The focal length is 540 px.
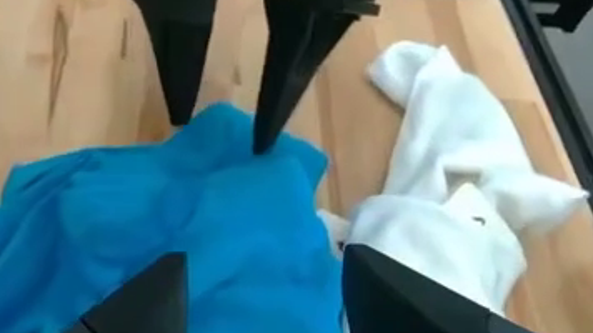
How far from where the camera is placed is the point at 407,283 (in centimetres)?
9.0

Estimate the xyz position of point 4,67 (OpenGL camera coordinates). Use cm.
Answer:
(-17.7, 6.1, -30.6)

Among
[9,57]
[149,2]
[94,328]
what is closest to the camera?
[94,328]

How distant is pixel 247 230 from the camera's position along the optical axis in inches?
8.97

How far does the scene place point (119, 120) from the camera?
0.973ft

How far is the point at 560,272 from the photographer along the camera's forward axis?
28.7cm

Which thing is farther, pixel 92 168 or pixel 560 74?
pixel 560 74

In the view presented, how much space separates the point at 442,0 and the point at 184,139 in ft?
0.752

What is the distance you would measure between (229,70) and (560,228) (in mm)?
203

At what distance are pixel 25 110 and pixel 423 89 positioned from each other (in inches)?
8.98

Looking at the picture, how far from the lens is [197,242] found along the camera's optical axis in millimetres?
218

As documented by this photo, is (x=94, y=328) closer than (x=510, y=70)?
Yes

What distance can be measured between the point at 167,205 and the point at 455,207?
0.129 m

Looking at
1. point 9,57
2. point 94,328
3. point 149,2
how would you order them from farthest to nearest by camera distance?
1. point 9,57
2. point 149,2
3. point 94,328

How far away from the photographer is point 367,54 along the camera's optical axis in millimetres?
359

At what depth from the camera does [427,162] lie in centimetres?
28.5

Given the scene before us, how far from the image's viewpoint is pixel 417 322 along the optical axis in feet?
0.253

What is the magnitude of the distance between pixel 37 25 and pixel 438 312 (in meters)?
0.333

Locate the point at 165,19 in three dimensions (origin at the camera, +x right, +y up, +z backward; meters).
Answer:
(-0.059, 0.066, -0.239)

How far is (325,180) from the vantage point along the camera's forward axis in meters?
0.296

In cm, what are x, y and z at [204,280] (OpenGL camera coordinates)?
(-3.7, -4.5, -21.0)

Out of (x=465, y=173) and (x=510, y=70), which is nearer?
(x=465, y=173)

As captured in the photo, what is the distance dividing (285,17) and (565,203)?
0.488ft
